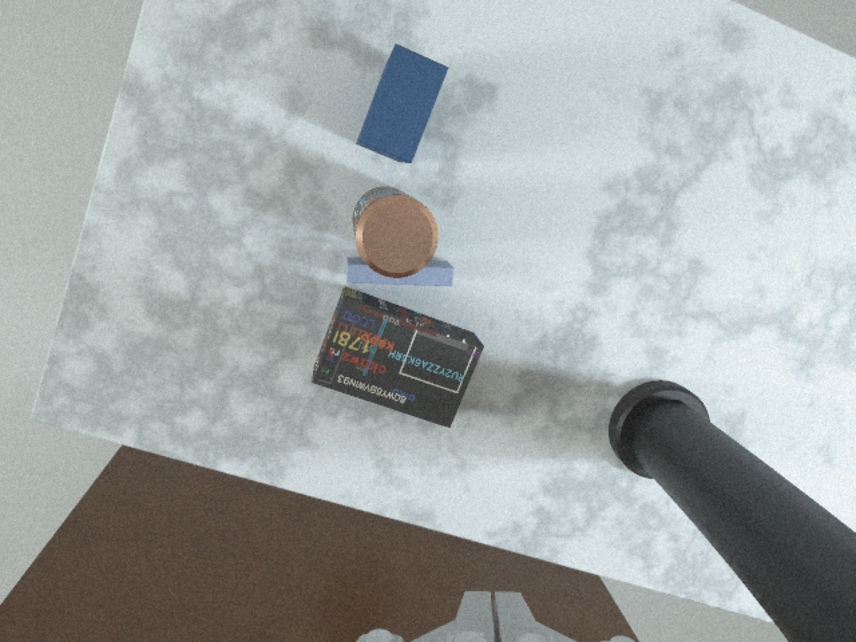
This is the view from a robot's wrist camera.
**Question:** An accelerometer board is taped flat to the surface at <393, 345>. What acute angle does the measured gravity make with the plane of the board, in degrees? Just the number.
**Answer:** 90

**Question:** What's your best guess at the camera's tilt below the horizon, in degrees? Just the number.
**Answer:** 75

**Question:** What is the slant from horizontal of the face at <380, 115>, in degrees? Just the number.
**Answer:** 0

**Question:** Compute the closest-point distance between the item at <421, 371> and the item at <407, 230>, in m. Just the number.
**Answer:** 0.037

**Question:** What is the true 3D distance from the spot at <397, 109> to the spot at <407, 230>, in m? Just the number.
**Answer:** 0.081

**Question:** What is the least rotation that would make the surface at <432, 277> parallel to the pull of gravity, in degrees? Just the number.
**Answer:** 89

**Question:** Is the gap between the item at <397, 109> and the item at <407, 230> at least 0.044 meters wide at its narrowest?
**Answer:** No

